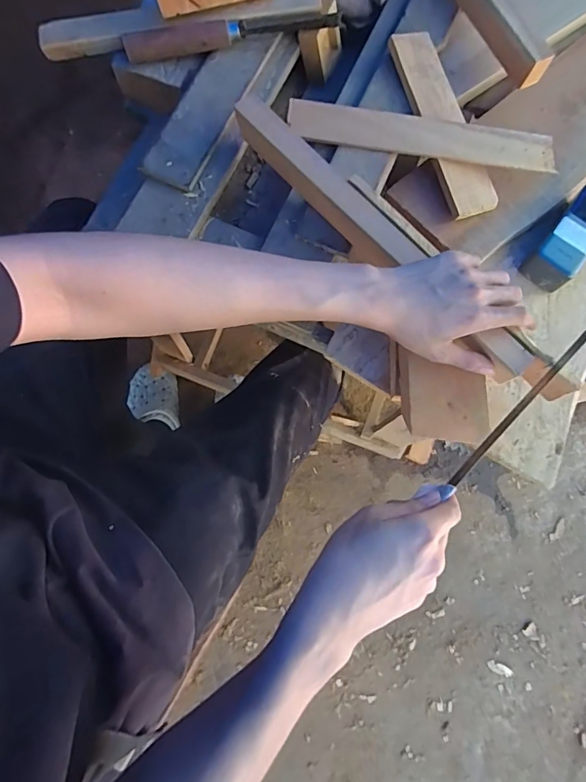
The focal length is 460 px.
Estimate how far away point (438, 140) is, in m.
0.549
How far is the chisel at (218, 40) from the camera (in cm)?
56.6
